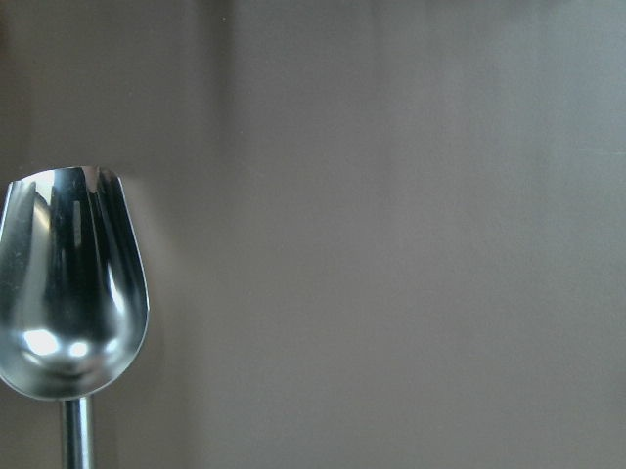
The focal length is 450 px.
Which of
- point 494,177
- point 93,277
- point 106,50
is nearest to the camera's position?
point 93,277

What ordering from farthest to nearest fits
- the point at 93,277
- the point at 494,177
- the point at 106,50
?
the point at 494,177 → the point at 106,50 → the point at 93,277

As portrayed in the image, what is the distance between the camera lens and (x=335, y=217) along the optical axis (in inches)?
12.80

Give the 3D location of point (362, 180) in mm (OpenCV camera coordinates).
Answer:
(35, -38, 326)

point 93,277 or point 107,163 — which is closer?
point 93,277

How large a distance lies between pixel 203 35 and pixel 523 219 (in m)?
0.267

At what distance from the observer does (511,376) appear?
340mm

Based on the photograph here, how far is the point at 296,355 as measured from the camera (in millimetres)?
324

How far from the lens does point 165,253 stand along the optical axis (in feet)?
1.033

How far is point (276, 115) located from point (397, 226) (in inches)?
4.63

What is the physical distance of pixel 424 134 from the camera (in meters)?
0.330

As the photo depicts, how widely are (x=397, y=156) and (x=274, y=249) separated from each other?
0.367ft

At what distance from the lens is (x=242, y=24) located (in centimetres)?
31.6

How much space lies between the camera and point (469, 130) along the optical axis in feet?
1.093

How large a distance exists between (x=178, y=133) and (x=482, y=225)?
22.9 cm

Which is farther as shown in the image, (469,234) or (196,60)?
(469,234)

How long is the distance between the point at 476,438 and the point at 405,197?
0.618 feet

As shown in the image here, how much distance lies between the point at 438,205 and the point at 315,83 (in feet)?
0.412

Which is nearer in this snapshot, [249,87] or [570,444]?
[249,87]

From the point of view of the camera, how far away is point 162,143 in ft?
1.025

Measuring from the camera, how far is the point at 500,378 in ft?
1.114

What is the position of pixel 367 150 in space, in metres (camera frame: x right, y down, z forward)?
(0.038, -0.059, 0.326)

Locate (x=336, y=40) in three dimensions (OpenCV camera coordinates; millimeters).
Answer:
(16, -138, 323)
